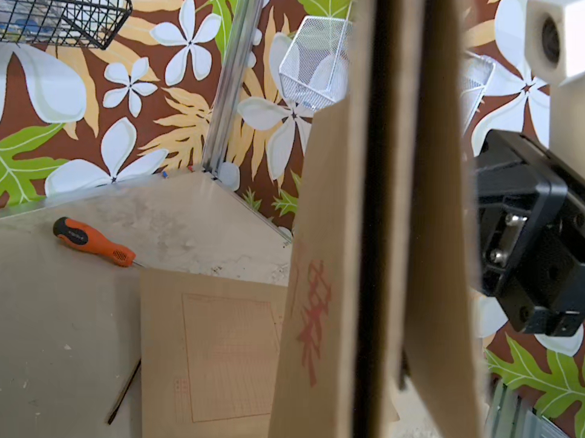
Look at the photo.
Of the surface at x=176, y=118 and the surface at x=88, y=72, the one farther from the camera is the surface at x=176, y=118.
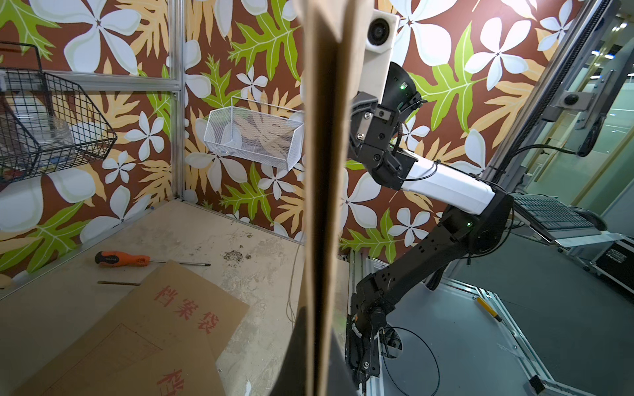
Of the surface at x=490, y=311 and the surface at x=155, y=85, the one farther from the camera is the surface at x=490, y=311.
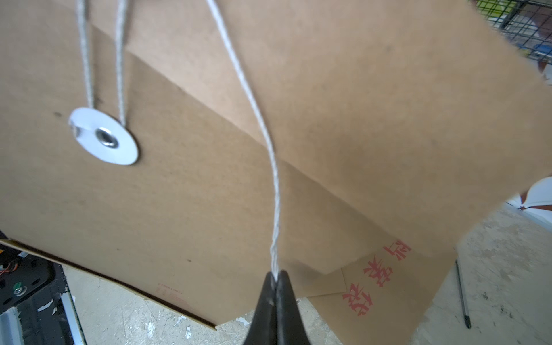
Of the surface at x=214, y=216 and the surface at x=83, y=328, the one farther from the camera is the surface at x=83, y=328.
